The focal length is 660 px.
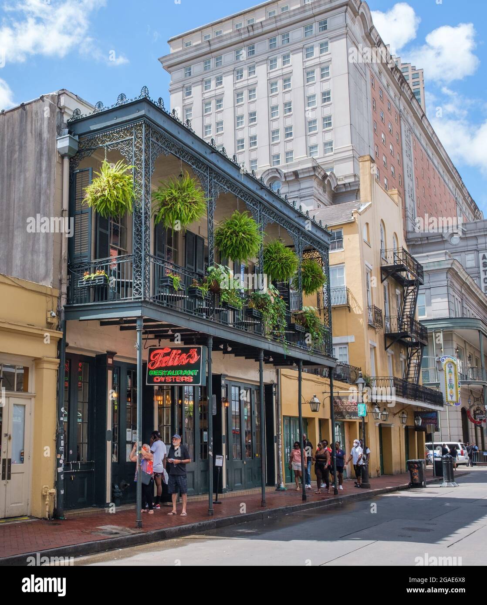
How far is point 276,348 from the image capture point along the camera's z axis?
17266mm

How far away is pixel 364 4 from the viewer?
61.1m

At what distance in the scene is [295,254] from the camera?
64.4 ft

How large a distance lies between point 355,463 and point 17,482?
12.7m

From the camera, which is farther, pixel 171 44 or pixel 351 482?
pixel 171 44

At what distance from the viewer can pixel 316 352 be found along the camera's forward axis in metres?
19.6

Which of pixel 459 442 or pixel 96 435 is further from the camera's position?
pixel 459 442

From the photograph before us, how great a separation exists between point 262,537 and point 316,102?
175 feet

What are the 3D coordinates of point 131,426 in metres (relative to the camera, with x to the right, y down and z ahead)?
(-2.44, 2.72, 14.47)

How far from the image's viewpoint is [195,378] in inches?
499

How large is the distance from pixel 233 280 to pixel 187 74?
189 ft

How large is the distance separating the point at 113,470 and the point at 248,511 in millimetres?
2982

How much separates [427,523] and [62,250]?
8.82 meters

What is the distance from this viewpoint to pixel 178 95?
68.1 meters

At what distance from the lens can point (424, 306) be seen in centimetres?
4531

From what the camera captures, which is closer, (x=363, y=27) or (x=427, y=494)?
(x=427, y=494)

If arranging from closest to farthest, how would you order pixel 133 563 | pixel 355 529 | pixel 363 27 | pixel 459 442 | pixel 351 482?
pixel 133 563, pixel 355 529, pixel 351 482, pixel 459 442, pixel 363 27

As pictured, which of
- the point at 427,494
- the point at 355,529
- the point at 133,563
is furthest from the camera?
the point at 427,494

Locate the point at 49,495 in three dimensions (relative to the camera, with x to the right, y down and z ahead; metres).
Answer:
(-3.51, 3.49, 12.01)

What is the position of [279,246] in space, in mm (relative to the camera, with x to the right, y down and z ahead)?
(1021, -1572, 18609)

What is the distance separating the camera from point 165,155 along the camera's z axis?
13602mm

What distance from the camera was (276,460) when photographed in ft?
69.4
